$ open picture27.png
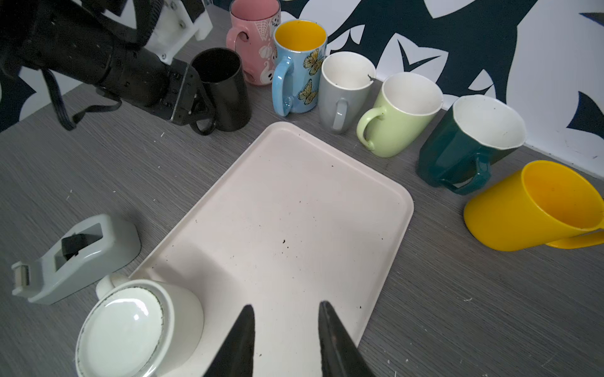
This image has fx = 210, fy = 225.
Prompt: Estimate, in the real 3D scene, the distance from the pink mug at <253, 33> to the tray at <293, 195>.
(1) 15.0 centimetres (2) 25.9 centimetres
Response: 2

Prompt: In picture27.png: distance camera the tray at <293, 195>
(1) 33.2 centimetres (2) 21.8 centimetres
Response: 1

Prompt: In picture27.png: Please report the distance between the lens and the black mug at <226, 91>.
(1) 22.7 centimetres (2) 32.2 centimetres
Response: 2

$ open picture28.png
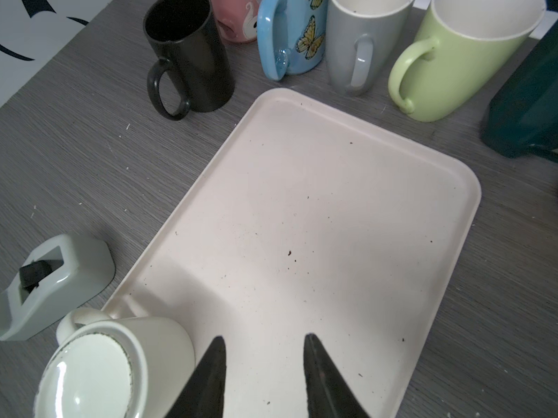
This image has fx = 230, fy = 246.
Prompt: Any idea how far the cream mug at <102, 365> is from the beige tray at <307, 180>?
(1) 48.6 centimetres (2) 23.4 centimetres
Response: 2

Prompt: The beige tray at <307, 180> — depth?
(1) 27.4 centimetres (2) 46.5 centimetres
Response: 1

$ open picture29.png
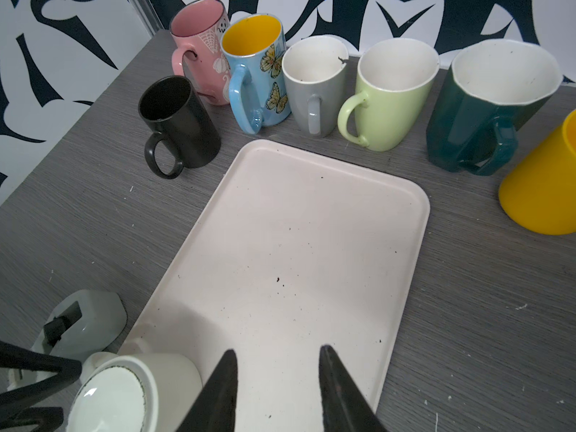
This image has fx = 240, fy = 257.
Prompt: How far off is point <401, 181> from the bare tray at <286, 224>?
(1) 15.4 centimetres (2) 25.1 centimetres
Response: 1

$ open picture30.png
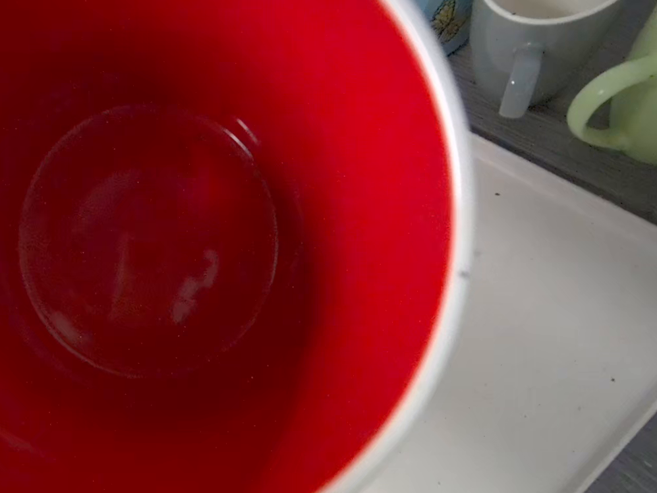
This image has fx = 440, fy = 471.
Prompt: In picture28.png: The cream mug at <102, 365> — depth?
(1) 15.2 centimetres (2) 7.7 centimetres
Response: 1

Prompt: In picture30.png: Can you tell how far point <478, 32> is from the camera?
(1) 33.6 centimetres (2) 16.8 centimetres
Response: 1

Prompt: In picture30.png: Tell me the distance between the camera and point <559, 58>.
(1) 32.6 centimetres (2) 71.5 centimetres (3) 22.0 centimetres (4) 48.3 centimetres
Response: 1

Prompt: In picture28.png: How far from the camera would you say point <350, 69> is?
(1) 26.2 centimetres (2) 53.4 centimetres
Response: 1

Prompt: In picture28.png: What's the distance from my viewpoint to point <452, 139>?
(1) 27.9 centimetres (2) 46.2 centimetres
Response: 1

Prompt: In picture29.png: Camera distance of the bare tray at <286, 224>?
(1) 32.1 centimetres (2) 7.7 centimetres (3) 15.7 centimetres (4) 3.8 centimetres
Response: 1

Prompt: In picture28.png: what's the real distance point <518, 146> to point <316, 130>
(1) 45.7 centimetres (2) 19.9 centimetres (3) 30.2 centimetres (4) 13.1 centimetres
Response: 2

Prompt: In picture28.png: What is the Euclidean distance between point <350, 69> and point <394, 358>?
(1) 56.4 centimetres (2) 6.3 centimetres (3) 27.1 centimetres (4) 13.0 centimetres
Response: 3

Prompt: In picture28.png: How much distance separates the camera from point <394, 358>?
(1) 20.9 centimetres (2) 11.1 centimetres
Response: 1

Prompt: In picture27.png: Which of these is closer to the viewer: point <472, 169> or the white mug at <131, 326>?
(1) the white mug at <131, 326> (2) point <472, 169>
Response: 1

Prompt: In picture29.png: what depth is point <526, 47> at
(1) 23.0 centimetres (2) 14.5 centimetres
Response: 1

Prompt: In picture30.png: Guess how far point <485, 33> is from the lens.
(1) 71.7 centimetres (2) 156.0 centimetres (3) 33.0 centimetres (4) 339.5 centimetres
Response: 3

